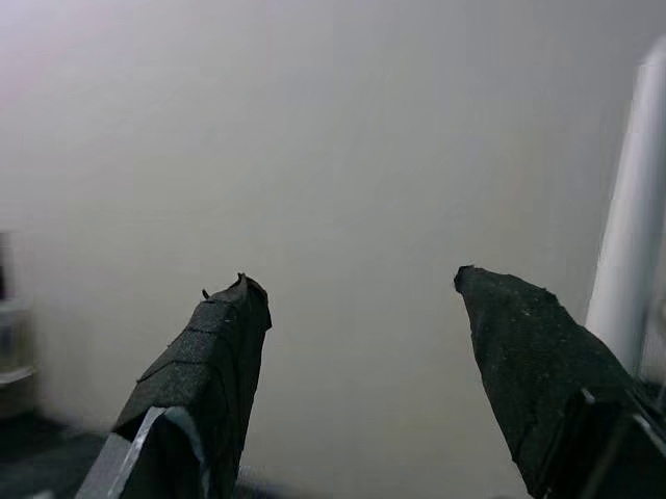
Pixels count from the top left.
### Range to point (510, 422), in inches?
Approximately 3.1 inches.

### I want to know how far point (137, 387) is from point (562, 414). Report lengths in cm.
Approximately 6.6 centimetres.

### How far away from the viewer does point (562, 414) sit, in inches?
Approximately 2.6 inches.

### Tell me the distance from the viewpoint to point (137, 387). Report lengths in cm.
Approximately 6.7 centimetres.

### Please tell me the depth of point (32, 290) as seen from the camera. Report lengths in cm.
Approximately 84.4 centimetres.

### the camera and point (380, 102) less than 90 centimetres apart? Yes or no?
Yes.

